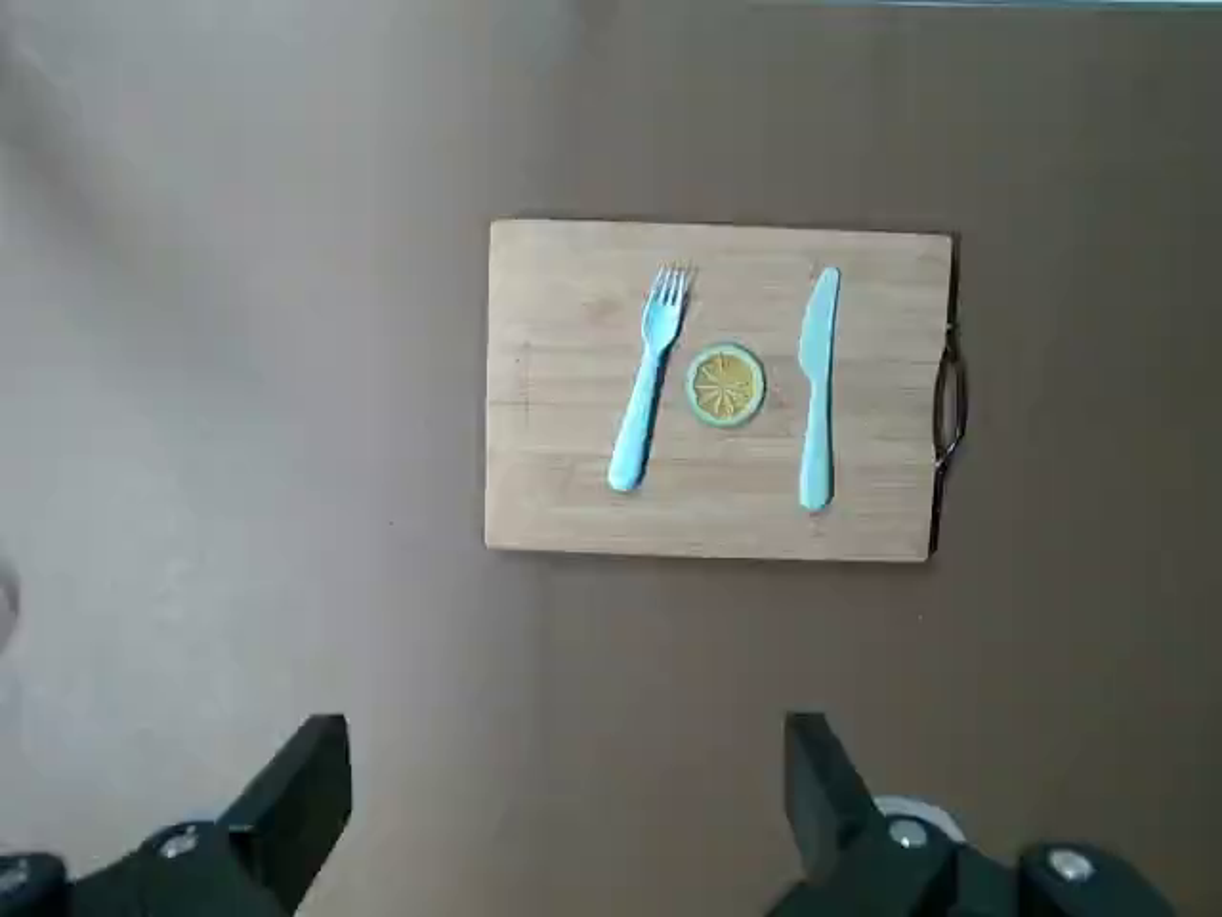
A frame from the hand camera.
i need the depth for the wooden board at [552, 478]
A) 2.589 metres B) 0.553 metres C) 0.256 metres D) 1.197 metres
B
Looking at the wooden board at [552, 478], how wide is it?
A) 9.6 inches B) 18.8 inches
A
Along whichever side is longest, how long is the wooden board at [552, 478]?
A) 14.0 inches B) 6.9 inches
A
